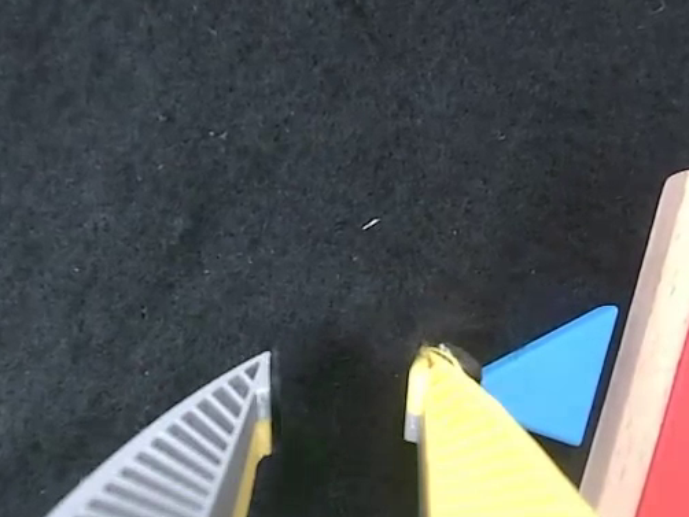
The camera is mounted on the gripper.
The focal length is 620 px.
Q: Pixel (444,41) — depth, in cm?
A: 15.4 centimetres
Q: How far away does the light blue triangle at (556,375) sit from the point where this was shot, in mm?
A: 145 millimetres
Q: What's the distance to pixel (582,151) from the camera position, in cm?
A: 15.6 centimetres
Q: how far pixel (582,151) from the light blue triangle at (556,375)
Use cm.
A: 5.5 centimetres
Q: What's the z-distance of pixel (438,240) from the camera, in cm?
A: 14.9 centimetres
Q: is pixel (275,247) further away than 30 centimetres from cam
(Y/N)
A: N
